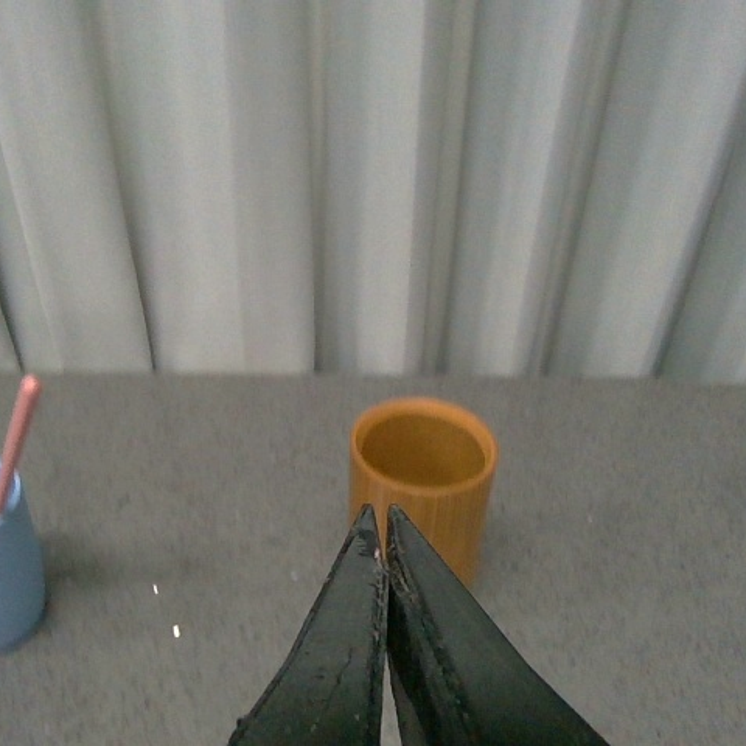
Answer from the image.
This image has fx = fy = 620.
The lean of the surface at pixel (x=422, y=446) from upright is 4°.
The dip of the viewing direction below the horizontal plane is 32°.
